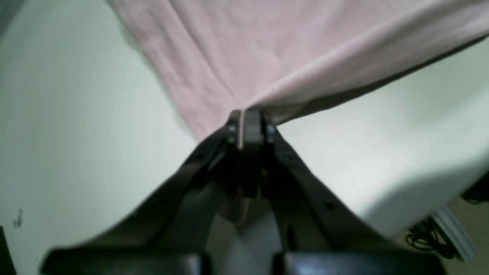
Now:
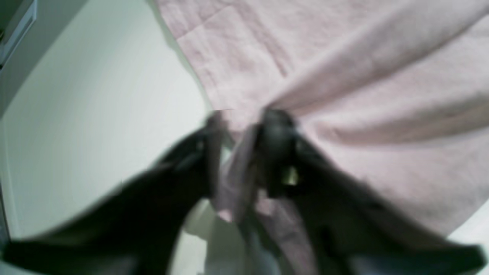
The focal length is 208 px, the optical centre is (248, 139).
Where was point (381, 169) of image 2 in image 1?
[213, 35]
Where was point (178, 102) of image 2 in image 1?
[101, 24]
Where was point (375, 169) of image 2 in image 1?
[210, 36]
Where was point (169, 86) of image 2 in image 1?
[95, 14]
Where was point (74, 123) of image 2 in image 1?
[18, 56]
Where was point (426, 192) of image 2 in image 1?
[231, 41]
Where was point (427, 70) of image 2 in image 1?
out of view
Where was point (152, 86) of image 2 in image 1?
[82, 16]
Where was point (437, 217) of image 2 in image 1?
[236, 52]
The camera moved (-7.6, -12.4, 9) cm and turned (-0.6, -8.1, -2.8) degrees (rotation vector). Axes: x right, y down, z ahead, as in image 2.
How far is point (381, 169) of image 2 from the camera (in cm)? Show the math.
Match in image 1: (213, 35)
Lens distortion: small
With the camera's turn undone = (213, 35) rotated by (0.6, 8.1, 2.8) degrees = (248, 33)
Shift in y = 33 - 169 = -136 px
Pixels from centre = 33 - 139 = -106 px
Depth = (focal length · move down - pixels from centre · move ahead) / shift = (208 · (-12.4) - (-106) · 9) / (-136) = (-2579.2 - (-954)) / (-136) = -1625.2 / (-136) = 12.0 cm
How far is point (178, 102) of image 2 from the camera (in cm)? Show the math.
Match in image 1: (101, 24)
Lens distortion: small
With the camera's turn undone = (101, 24) rotated by (0.6, 8.1, 2.8) degrees = (146, 25)
Shift in y = 25 - 102 = -77 px
Pixels from centre = 25 - 139 = -114 px
Depth = (focal length · move down - pixels from centre · move ahead) / shift = (208 · (-12.4) - (-114) · 9) / (-77) = (-2579.2 - (-1026)) / (-77) = -1553.2 / (-77) = 20.2 cm
